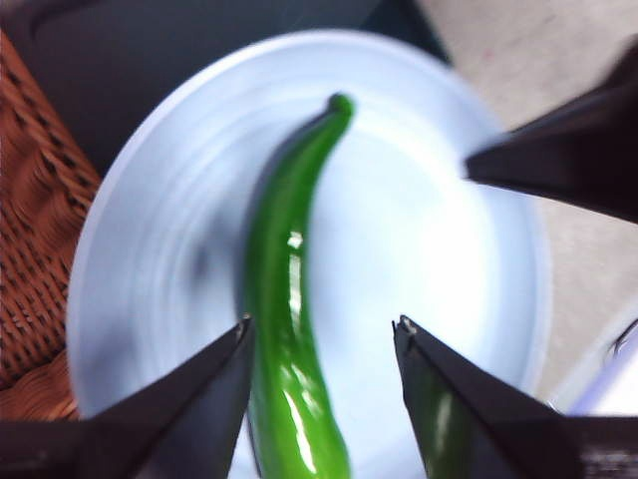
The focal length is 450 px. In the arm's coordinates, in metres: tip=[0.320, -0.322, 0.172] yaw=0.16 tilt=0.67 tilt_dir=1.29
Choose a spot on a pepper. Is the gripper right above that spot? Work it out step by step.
Pepper: at (289, 329)
Spot straight below the gripper: (282, 337)
Gap right in the image ≈ 0.002 m
Gap up in the image ≈ 0.003 m
Image right, in the arm's axes = (cos(yaw), sin(yaw)) = (cos(0.16), sin(0.16)) = (0.987, 0.159)
Image up, in the arm's axes = (-sin(yaw), cos(yaw)) = (-0.159, 0.987)
Move = gap right · image right + gap up · image up = 0.002 · (0.987, 0.159) + 0.003 · (-0.159, 0.987) = (0.001, 0.003) m
Target = tip + move = (0.320, -0.322) + (0.001, 0.003) = (0.321, -0.319) m
Length of the move = √(0.001² + 0.003²) = 0.003 m
Lined up (within 0.02 m)? 0.003 < 0.02, so yes
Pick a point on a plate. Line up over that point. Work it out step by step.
Plate: at (149, 248)
Spot straight below the gripper: (282, 337)
Gap right in the image ≈ -0.054 m
Gap up in the image ≈ 0.035 m
Image right, in the arm's axes = (cos(yaw), sin(yaw)) = (cos(0.16), sin(0.16)) = (0.987, 0.159)
Image up, in the arm's axes = (-sin(yaw), cos(yaw)) = (-0.159, 0.987)
Move = gap right · image right + gap up · image up = -0.054 · (0.987, 0.159) + 0.035 · (-0.159, 0.987) = (-0.059, 0.026) m
Target = tip + move = (0.320, -0.322) + (-0.059, 0.026) = (0.261, -0.296) m
Length of the move = √((-0.059)² + 0.026²) = 0.064 m
Lined up before the move (within 0.02 m)? 0.064 ≥ 0.02, so no
